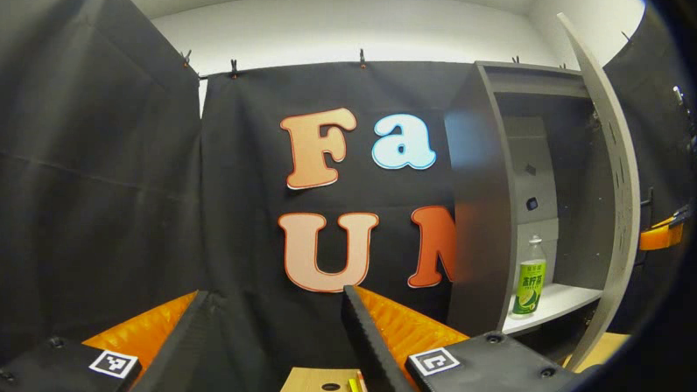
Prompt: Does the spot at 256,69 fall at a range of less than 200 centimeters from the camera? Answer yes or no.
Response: Yes

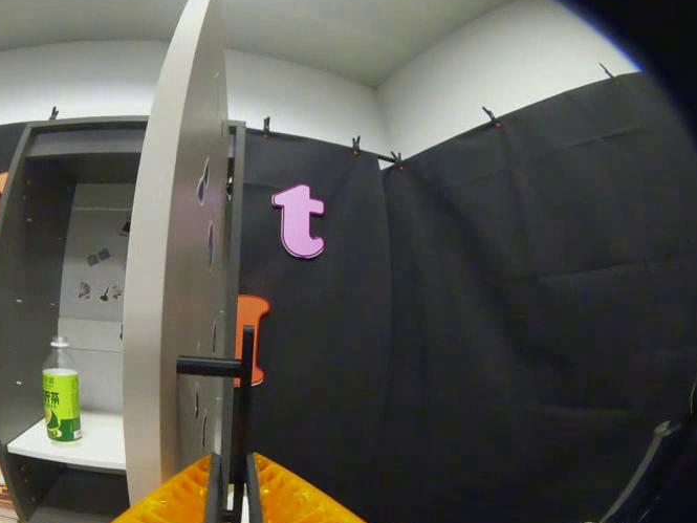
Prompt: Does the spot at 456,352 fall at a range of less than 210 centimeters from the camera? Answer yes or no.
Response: Yes

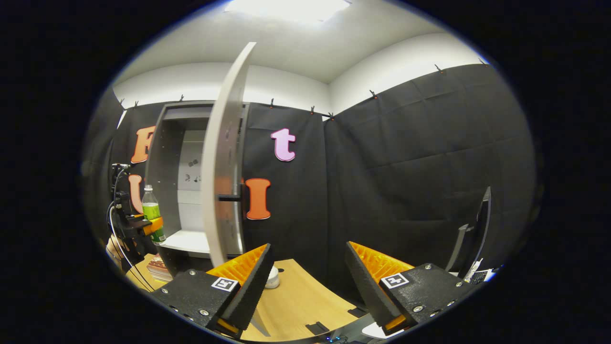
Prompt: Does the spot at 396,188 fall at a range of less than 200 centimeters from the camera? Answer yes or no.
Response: Yes

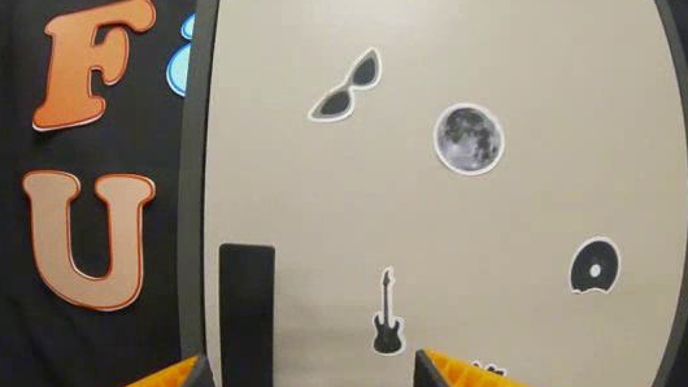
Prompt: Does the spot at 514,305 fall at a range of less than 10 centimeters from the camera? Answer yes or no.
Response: No

